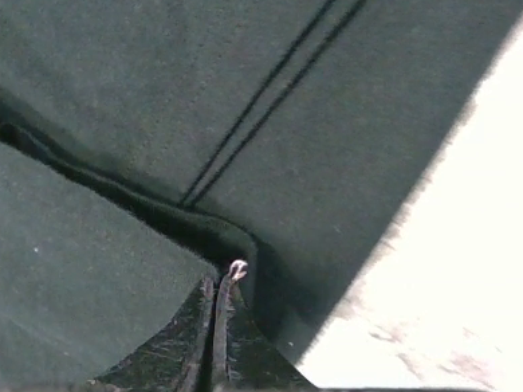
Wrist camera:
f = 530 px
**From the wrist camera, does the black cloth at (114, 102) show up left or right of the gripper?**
left

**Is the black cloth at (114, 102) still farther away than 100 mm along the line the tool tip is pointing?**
No.

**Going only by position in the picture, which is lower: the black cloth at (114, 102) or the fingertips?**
The fingertips.

